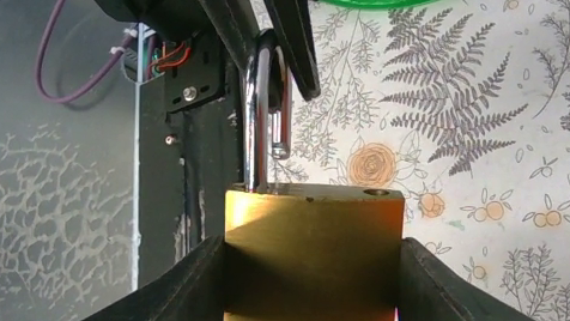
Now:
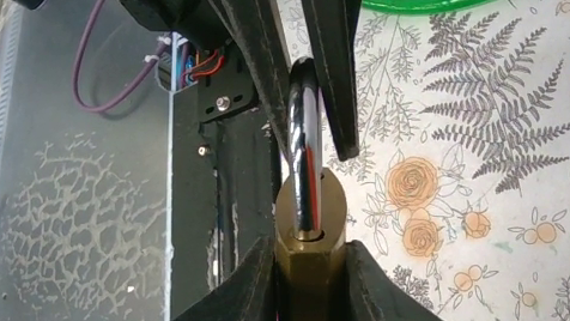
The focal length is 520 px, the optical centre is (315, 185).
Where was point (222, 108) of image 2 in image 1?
[188, 98]
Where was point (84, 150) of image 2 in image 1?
[48, 141]
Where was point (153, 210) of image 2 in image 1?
[120, 198]
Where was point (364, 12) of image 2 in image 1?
[327, 4]
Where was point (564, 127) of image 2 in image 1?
[511, 114]
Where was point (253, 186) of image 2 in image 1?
[219, 173]
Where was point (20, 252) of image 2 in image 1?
out of view
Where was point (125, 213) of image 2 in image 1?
[91, 203]
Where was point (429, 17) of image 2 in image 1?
[388, 12]
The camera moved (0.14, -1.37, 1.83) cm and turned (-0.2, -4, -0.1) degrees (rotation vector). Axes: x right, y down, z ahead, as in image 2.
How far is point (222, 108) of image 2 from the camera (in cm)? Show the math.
In image 1: (188, 98)
Lens distortion: small
Corrected for the turn = (188, 98) rotated by (0.2, 4, 0.1) degrees = (226, 97)
Parallax in y = 97 − 108 = -11 px
Pixels from centre = 97 − 185 = -88 px
Depth = (focal length × move down − pixels from centre × move ahead) / parallax = (520 × (-1.37) − (-88) × 1.83) / (-11) = (-712.4 − (-161.04)) / (-11) = -551.36 / (-11) = 50.1 cm
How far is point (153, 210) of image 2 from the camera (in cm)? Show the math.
In image 1: (120, 198)
Lens distortion: small
Corrected for the turn = (120, 198) rotated by (0.2, 4, 0.1) degrees = (160, 196)
Parallax in y = 196 − 210 = -14 px
Pixels from centre = 196 − 185 = 11 px
Depth = (focal length × move down − pixels from centre × move ahead) / parallax = (520 × (-1.37) − 11 × 1.83) / (-14) = (-712.4 − 20.13) / (-14) = -732.53 / (-14) = 52.3 cm
